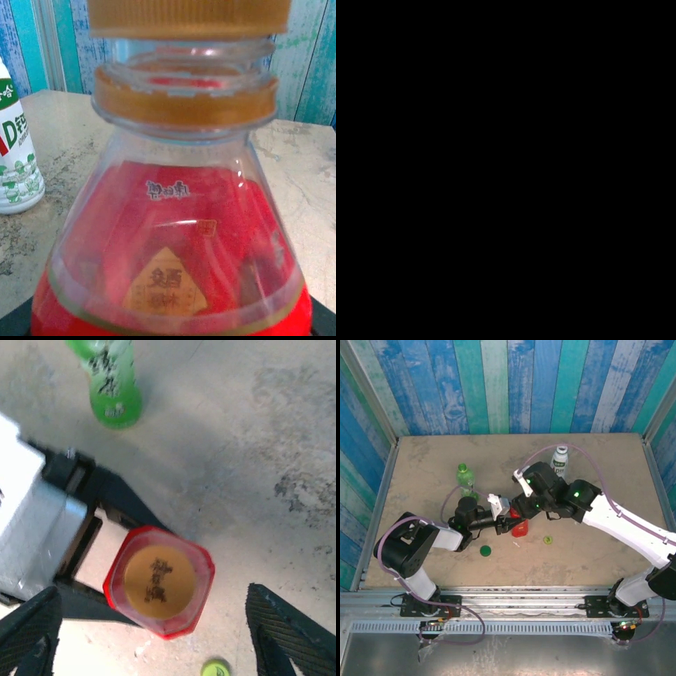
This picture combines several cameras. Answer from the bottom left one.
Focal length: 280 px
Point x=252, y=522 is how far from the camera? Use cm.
About 34.3cm from the camera.
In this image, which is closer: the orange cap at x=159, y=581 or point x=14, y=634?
That's point x=14, y=634.
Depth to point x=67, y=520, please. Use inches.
4.0in.
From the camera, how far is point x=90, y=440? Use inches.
Approximately 14.5in.
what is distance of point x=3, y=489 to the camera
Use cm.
9.9cm or so.
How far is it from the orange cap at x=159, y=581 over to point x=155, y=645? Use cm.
The distance is about 23.4cm.
